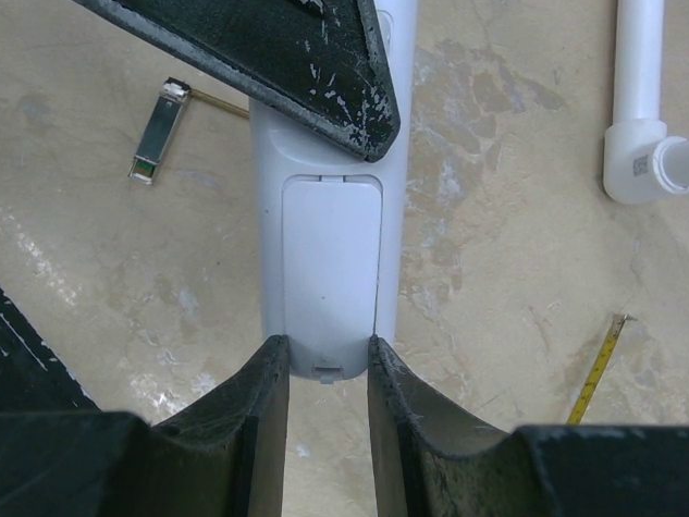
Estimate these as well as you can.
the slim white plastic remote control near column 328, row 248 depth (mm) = 134
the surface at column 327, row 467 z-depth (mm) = 275
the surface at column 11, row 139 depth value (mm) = 250
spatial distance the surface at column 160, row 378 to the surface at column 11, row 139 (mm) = 152
